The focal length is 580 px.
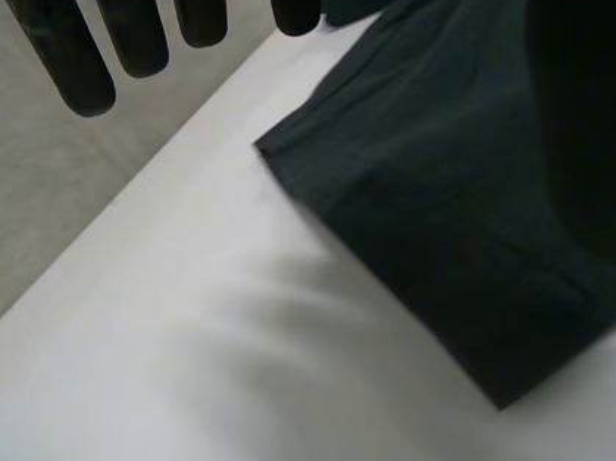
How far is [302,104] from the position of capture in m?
0.385

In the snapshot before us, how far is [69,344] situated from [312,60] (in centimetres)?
27.9

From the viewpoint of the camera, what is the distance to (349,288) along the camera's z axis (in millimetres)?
215

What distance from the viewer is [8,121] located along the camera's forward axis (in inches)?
20.45

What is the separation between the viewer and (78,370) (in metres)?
0.313

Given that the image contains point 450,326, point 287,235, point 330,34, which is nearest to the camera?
point 450,326

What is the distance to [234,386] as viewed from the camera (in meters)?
0.214

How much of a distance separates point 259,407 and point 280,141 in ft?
0.638

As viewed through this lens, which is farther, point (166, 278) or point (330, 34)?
point (330, 34)

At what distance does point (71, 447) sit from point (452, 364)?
0.590 ft

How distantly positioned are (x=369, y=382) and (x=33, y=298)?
414mm

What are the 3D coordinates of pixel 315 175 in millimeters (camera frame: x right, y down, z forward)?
(4, -28, 294)

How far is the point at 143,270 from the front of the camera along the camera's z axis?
0.360 m

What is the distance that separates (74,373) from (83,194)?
0.291m

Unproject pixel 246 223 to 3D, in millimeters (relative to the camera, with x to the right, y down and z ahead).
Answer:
(-33, -4, 311)

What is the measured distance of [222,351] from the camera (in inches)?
9.29

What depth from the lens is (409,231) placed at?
0.710ft

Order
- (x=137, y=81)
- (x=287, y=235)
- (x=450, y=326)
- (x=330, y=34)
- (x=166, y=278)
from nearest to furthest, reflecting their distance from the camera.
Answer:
(x=450, y=326) < (x=287, y=235) < (x=166, y=278) < (x=330, y=34) < (x=137, y=81)

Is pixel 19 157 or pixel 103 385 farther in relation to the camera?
pixel 19 157

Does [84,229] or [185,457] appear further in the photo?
[84,229]

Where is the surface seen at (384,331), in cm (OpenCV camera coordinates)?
(2.5, 3.2, 18.9)

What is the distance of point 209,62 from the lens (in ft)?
2.093

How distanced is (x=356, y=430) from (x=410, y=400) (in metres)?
0.018
